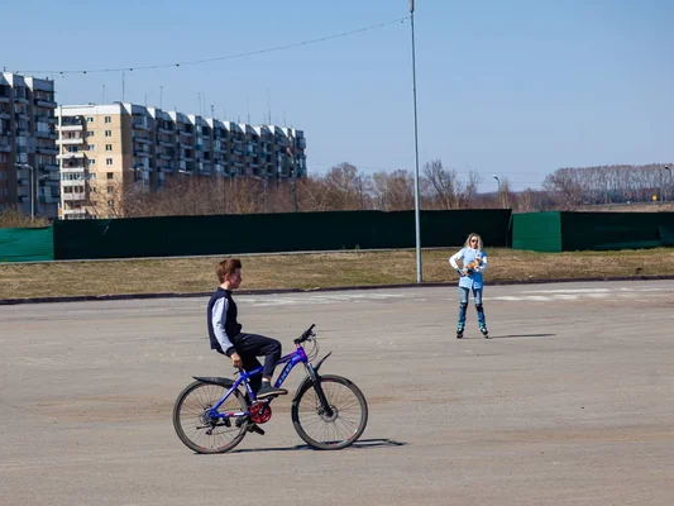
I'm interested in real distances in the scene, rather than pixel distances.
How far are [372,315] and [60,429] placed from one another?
1572 centimetres

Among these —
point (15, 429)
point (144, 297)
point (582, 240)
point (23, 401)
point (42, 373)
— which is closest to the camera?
point (15, 429)

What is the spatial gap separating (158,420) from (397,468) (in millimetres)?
3774

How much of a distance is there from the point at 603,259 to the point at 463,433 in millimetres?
38300

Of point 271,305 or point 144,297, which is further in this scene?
point 144,297

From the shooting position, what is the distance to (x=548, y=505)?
24.9ft

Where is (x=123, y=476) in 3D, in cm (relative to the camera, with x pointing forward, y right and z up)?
(899, -163, -170)

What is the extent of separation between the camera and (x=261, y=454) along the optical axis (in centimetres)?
995

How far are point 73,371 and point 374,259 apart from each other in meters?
32.8

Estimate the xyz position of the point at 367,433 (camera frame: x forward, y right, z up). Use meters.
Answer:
(10.90, 0.28, -1.67)

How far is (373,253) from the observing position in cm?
5115

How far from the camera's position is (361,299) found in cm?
3396

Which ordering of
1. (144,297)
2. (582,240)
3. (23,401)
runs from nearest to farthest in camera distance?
1. (23,401)
2. (144,297)
3. (582,240)

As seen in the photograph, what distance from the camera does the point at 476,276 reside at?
69.3 ft

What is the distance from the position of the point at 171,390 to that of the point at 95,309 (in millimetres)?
18708

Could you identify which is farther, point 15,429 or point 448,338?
point 448,338

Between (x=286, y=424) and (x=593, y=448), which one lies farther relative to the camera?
(x=286, y=424)

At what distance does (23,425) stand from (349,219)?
41.0 meters

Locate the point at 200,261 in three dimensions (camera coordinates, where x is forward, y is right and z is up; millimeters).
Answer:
(48922, -5659, -341)

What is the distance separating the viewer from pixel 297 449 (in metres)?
10.2

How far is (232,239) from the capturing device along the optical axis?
51320 mm

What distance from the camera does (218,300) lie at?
998 centimetres

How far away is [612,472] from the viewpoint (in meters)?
8.66
